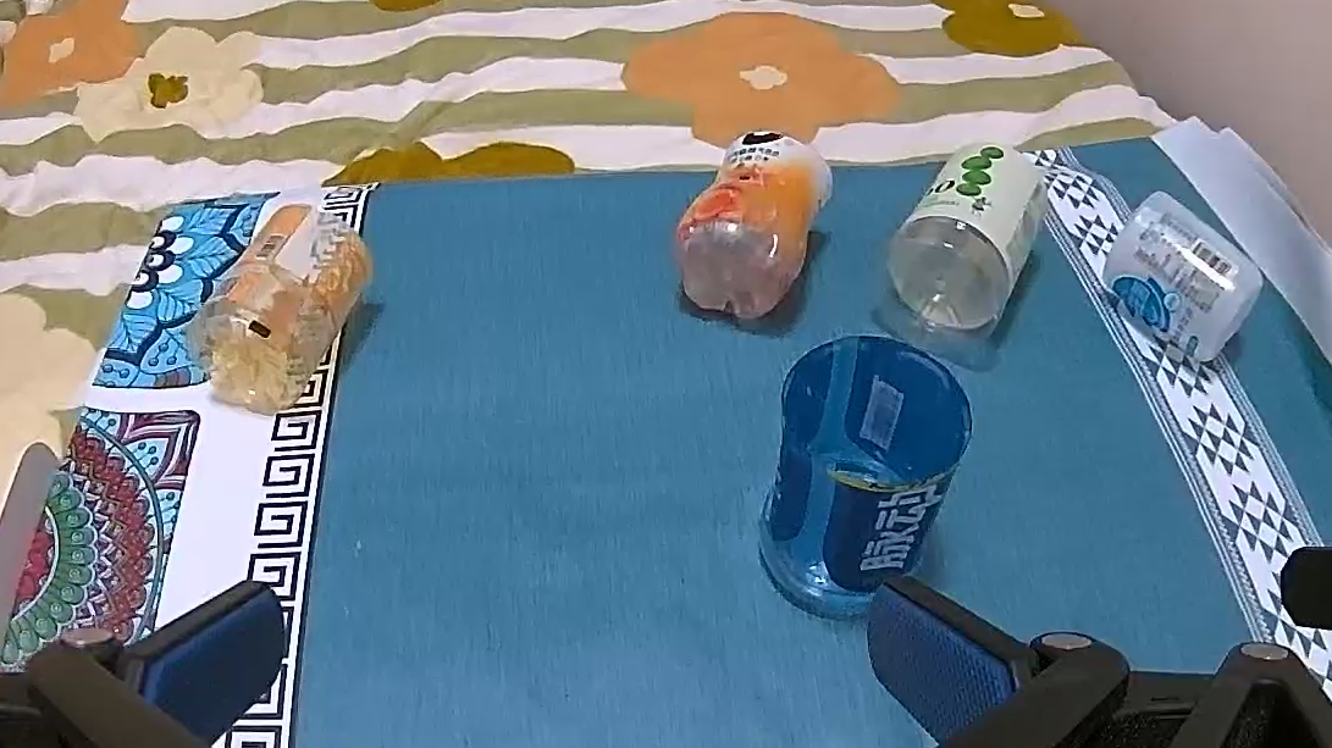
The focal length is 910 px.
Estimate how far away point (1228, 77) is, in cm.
86.6
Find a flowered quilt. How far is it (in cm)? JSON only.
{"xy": [47, 105], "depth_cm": 97.8}
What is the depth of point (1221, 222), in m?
0.474
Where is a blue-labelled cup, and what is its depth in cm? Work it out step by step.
Position in the image: (874, 419)
Edges: (794, 602), (905, 345)
Apparent size = sqrt((905 - 794)^2 + (602 - 345)^2) = 280 px
Physical size ≈ 10.1 cm
Depth = focal length * physical size / apparent size = 910 * 10.1 / 280 = 32.8 cm
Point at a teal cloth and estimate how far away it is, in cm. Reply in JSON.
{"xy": [548, 640], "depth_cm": 32.4}
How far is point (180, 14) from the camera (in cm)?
107.5
